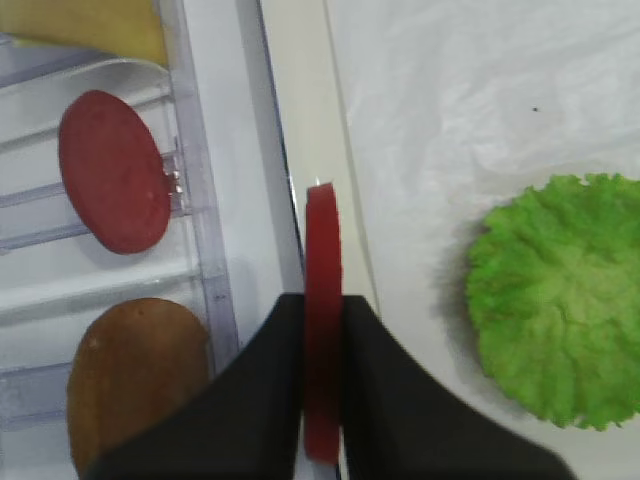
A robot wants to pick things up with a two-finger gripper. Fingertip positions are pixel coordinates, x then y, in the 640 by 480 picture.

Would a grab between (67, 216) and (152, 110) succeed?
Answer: Yes

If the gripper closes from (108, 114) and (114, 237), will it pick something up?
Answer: No

